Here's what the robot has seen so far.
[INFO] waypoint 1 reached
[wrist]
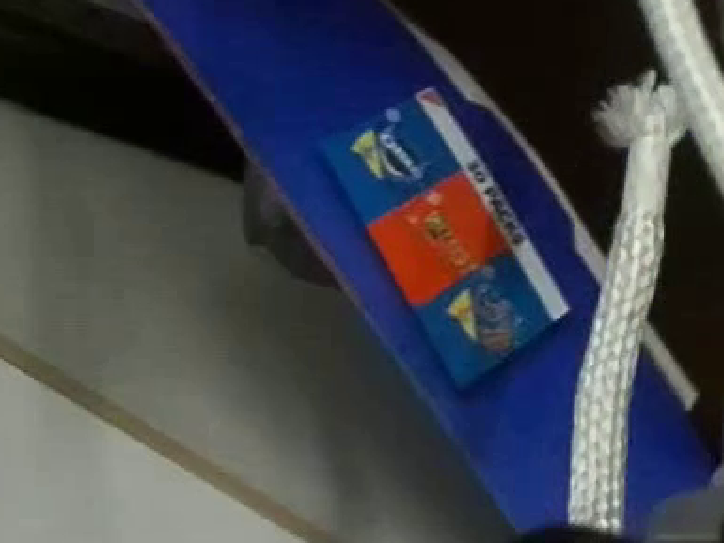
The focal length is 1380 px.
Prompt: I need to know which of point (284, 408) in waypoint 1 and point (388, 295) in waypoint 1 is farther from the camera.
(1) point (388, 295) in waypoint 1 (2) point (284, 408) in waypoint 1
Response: (2)

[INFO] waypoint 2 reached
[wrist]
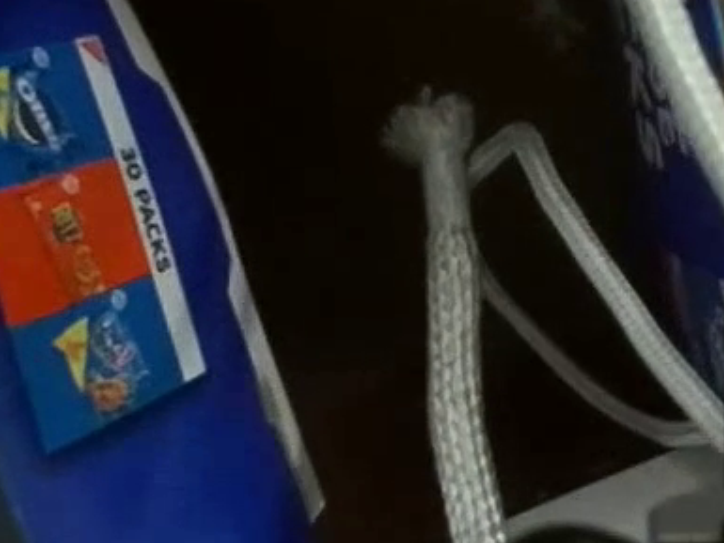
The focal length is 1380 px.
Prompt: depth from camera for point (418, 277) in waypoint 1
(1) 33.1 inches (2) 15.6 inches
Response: (2)

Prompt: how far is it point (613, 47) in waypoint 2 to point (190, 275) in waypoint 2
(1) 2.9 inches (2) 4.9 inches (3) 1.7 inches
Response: (2)

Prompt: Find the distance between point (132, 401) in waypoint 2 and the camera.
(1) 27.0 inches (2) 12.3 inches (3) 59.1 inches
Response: (2)

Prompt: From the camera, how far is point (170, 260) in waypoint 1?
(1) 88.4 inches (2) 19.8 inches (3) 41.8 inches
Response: (2)

